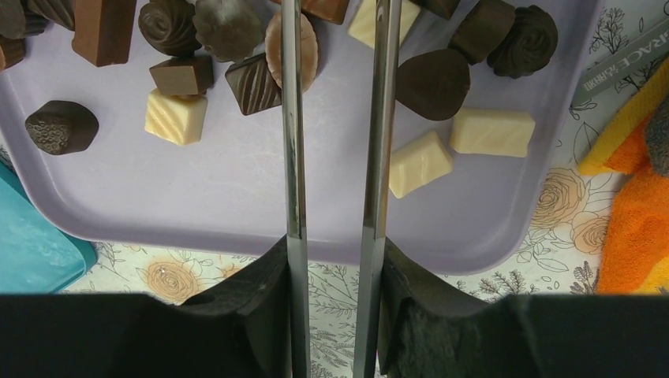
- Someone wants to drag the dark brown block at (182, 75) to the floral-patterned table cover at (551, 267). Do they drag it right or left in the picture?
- Right.
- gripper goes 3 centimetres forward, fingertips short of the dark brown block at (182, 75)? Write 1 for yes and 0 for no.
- 1
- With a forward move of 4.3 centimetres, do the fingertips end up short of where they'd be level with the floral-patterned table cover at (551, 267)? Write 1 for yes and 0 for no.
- 0
